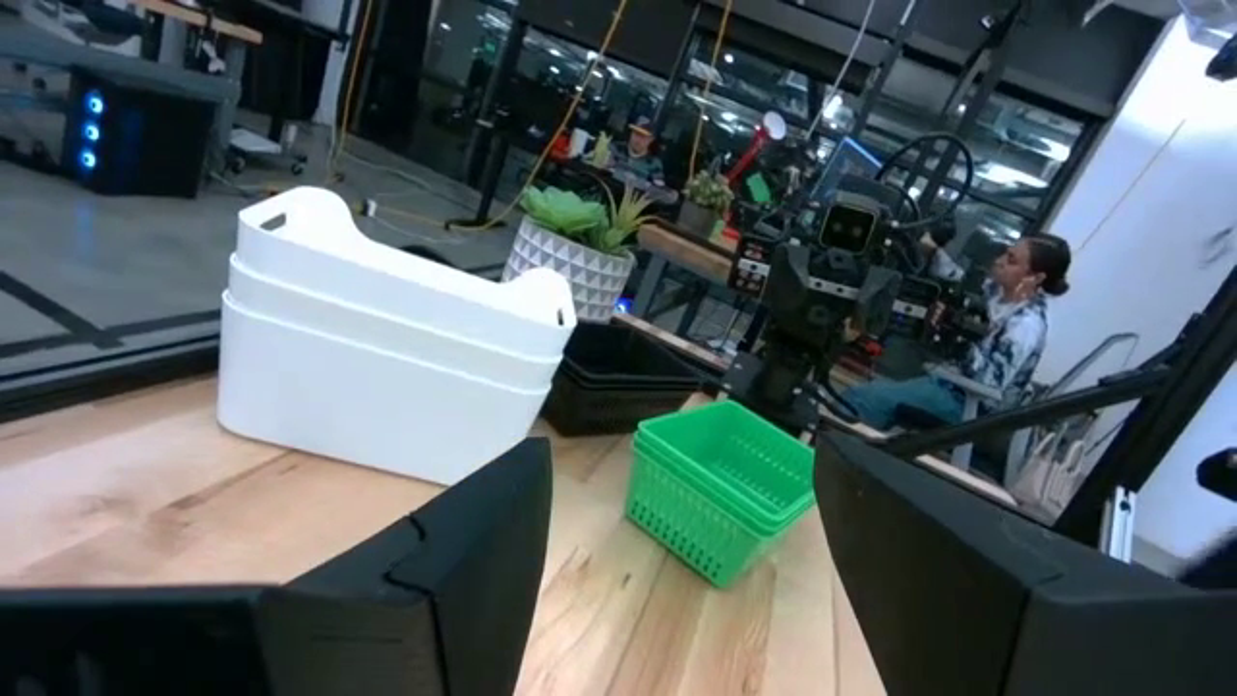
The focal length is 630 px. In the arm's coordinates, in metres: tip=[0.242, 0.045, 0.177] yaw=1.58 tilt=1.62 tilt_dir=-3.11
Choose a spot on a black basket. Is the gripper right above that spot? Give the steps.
Black basket: pixel (625, 383)
Going straight down, the gripper lands: below the image
Offset right in the image ~ 0.037 m
Offset up in the image ~ 0.397 m
Image right, in the arm's axes = (cos(yaw), sin(yaw)) = (cos(1.58), sin(1.58)) = (-0.009, 1.000)
Image up, in the arm's axes = (-sin(yaw), cos(yaw)) = (-1.000, -0.009)
Move = offset right * image right + offset up * image up = 0.037 * (-0.009, 1.000) + 0.397 * (-1.000, -0.009) = (-0.397, 0.033) m
Target = tip + move = (0.242, 0.045) + (-0.397, 0.033) = (-0.155, 0.078) m
Length of the move = sqrt((-0.397)**2 + 0.033**2) = 0.398 m
Lined up (within 0.02 m)? 0.398 >= 0.02, so no
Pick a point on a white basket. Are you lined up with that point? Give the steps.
White basket: pixel (333, 397)
Going straight down, the gripper lands: below the image
Offset right in the image ~ -0.137 m
Offset up in the image ~ 0.238 m
Image right, in the arm's axes = (cos(yaw), sin(yaw)) = (cos(1.58), sin(1.58)) = (-0.009, 1.000)
Image up, in the arm's axes = (-sin(yaw), cos(yaw)) = (-1.000, -0.009)
Move = offset right * image right + offset up * image up = -0.137 * (-0.009, 1.000) + 0.238 * (-1.000, -0.009) = (-0.237, -0.139) m
Target = tip + move = (0.242, 0.045) + (-0.237, -0.139) = (0.005, -0.094) m
Length of the move = sqrt((-0.237)**2 + (-0.139)**2) = 0.275 m
Lined up (within 0.02 m)? 0.275 >= 0.02, so no
